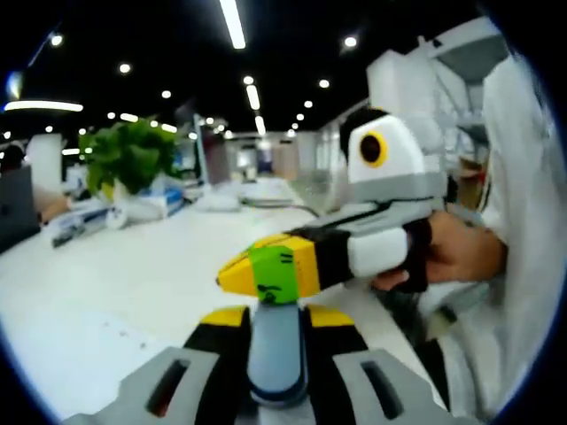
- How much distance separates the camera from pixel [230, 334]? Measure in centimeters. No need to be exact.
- About 7 cm from the camera.
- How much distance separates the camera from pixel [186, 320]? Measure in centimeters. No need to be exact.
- About 11 cm from the camera.
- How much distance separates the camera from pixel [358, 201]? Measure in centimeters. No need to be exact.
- About 16 cm from the camera.
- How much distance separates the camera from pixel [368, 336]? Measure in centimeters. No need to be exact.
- About 10 cm from the camera.
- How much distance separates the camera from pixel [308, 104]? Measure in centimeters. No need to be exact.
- About 453 cm from the camera.
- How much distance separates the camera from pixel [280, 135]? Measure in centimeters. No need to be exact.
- About 584 cm from the camera.
